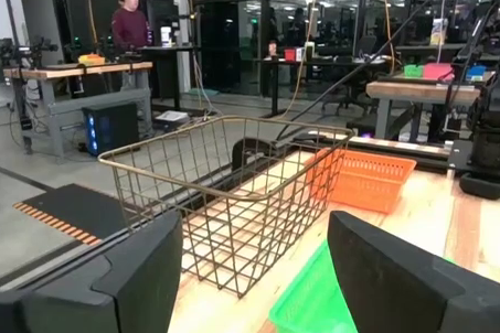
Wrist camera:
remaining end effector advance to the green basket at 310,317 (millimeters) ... 153
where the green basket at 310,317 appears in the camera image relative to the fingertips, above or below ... below
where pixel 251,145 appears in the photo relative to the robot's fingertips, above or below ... above
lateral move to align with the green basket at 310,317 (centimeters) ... right: 6.4
